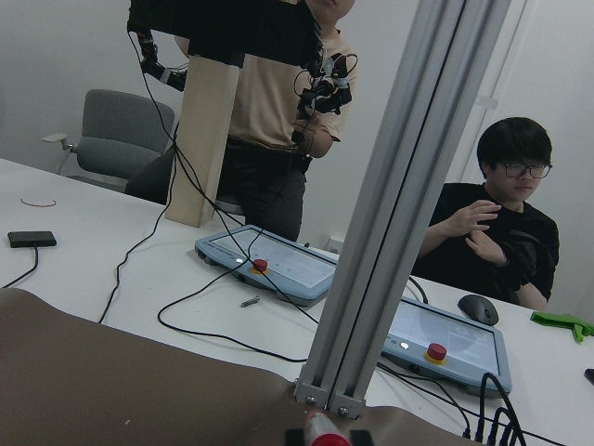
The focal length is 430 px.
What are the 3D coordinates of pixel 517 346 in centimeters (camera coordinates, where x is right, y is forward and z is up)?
(45.7, 89.2, -25.2)

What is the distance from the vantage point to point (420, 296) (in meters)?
1.019

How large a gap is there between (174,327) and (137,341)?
22.4cm

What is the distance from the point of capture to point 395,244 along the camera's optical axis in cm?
36.3

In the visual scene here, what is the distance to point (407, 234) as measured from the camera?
36.3 cm

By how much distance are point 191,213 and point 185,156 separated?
0.140 metres

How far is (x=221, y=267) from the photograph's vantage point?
907 millimetres

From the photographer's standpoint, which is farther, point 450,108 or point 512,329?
point 512,329

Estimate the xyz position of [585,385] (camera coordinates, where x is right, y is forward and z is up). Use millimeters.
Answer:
(545, 809, -303)

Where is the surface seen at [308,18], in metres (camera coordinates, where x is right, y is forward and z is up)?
(0.025, 0.914, 0.438)

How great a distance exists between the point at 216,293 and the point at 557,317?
2.721 ft

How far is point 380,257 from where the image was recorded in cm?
36.9

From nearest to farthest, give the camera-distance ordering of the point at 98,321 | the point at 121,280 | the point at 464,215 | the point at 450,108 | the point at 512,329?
1. the point at 450,108
2. the point at 98,321
3. the point at 121,280
4. the point at 512,329
5. the point at 464,215

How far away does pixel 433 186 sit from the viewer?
345 mm

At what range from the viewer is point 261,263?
85.2 centimetres

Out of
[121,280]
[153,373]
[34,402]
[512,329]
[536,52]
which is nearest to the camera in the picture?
[34,402]

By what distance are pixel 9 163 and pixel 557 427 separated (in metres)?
1.408

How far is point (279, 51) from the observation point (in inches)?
36.51

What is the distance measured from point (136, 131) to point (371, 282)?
213.9cm

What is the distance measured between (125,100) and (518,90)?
194.7 cm

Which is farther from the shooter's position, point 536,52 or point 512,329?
point 536,52

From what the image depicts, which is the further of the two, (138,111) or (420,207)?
(138,111)

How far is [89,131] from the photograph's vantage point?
2201 mm
